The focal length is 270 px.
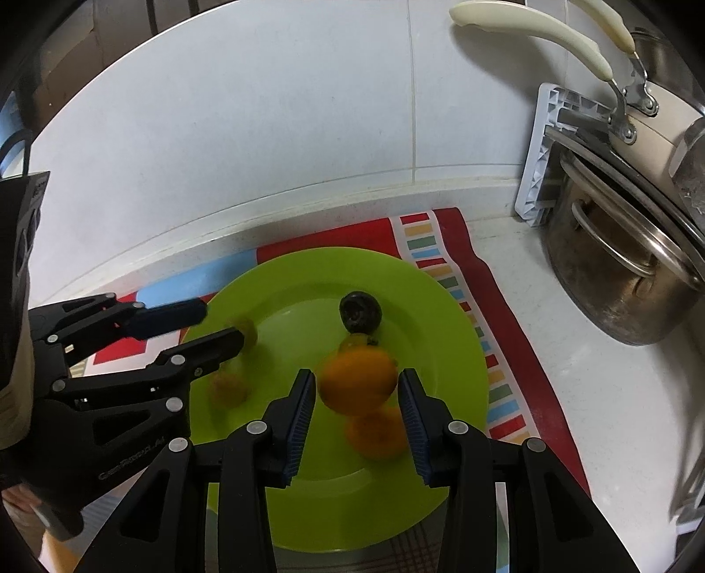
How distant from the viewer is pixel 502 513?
0.360 ft

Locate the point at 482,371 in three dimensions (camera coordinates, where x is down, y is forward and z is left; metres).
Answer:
(0.042, 0.150, -0.077)

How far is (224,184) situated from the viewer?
204 mm

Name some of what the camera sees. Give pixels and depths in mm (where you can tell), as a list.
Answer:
- blurred orange (357, 381): 108 mm
- yellowish fruit (229, 388): 155 mm
- black plum (359, 313): 174 mm
- lime-green plate (441, 309): 184 mm
- blurred green tomato (247, 329)
- red striped cloth (467, 273): 220 mm

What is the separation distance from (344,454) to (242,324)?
0.372ft

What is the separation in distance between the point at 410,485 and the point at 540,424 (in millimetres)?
100

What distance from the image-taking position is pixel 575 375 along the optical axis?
0.509 ft

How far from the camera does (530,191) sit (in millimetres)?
226

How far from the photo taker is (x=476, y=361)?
6.11 inches

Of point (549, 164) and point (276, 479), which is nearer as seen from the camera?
point (276, 479)

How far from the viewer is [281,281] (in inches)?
8.62

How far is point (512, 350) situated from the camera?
0.581 ft

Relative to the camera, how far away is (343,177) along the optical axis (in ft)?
0.75

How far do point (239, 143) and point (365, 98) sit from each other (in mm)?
109

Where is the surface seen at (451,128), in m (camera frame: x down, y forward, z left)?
(-0.162, 0.203, -0.088)

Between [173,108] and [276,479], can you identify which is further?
[173,108]

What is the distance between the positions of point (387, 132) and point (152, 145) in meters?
0.20

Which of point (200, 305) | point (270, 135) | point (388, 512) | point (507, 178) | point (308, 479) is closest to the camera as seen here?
point (388, 512)
